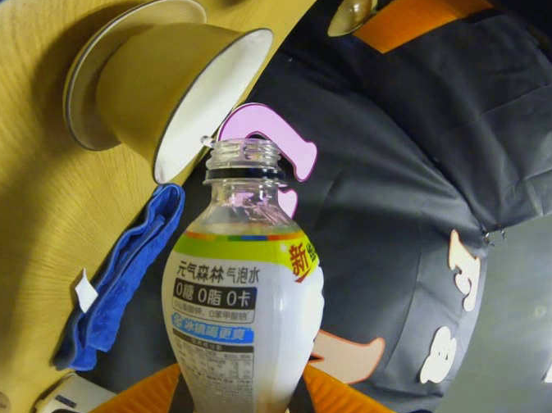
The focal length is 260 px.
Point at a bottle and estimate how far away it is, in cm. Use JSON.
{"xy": [243, 301], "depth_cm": 7.5}
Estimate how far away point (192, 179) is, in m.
0.60
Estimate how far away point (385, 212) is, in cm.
80.7
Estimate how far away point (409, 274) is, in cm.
76.0
